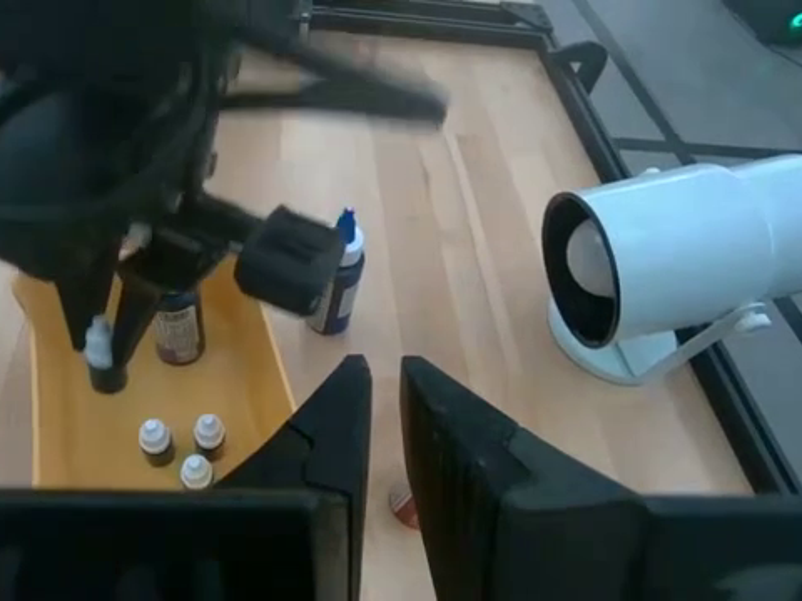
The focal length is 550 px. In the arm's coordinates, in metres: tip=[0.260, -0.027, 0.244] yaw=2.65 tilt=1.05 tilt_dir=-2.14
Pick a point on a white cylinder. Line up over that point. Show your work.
White cylinder: pixel (724, 236)
Going straight down, the gripper lands: below the image
Error right in the image ≈ 0.238 m
Error up in the image ≈ 0.173 m
Image right, in the arm's axes = (cos(yaw), sin(yaw)) = (cos(2.65), sin(2.65)) = (-0.882, 0.472)
Image up, in the arm's axes = (-sin(yaw), cos(yaw)) = (-0.472, -0.882)
Move = error right · image right + error up · image up = 0.238 · (-0.882, 0.472) + 0.173 · (-0.472, -0.882) = (-0.292, -0.040) m
Goal = tip + move = (0.260, -0.027) + (-0.292, -0.040) = (-0.032, -0.067) m
Length of the move = √((-0.292)² + (-0.040)²) = 0.295 m
Lined up before the move (within 0.02 m)? 0.295 ≥ 0.02, so no
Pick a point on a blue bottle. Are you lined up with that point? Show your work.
Blue bottle: pixel (335, 314)
Going straight down, the gripper lands: below the image
Error right in the image ≈ 0.024 m
Error up in the image ≈ 0.188 m
Image right, in the arm's axes = (cos(yaw), sin(yaw)) = (cos(2.65), sin(2.65)) = (-0.882, 0.472)
Image up, in the arm's axes = (-sin(yaw), cos(yaw)) = (-0.472, -0.882)
Move = error right · image right + error up · image up = 0.024 · (-0.882, 0.472) + 0.188 · (-0.472, -0.882) = (-0.110, -0.154) m
Goal = tip + move = (0.260, -0.027) + (-0.110, -0.154) = (0.150, -0.181) m
Length of the move = √((-0.110)² + (-0.154)²) = 0.189 m
Lined up (within 0.02 m)? 0.189 ≥ 0.02, so no
